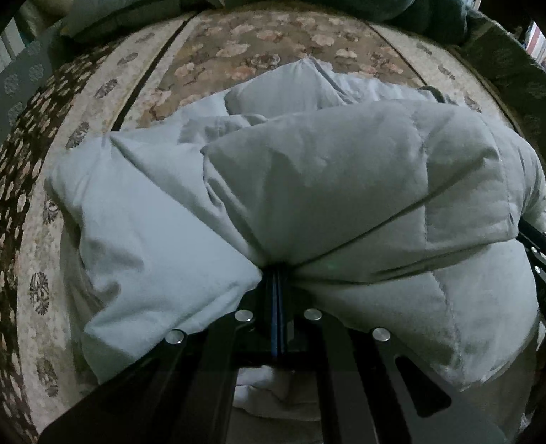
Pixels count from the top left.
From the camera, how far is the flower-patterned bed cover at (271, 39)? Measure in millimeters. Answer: 263 mm
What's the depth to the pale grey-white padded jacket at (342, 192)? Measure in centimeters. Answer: 8.8 cm
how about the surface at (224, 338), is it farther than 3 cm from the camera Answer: yes
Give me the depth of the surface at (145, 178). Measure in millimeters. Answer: 92 mm
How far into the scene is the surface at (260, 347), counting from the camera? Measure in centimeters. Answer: 6.8 cm
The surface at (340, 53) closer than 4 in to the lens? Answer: no
